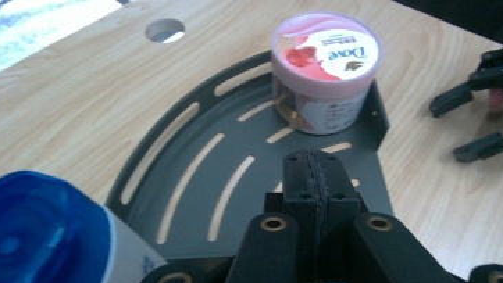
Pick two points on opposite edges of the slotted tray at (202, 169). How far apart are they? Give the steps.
Actual span ~ 22.9 cm
Edge pixels: (113, 189), (386, 117)
Span in pixels = sqrt((386 - 113)**2 + (189 - 117)**2) = 282 px
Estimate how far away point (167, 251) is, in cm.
23.4
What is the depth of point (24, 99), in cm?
31.3
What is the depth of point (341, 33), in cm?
26.9
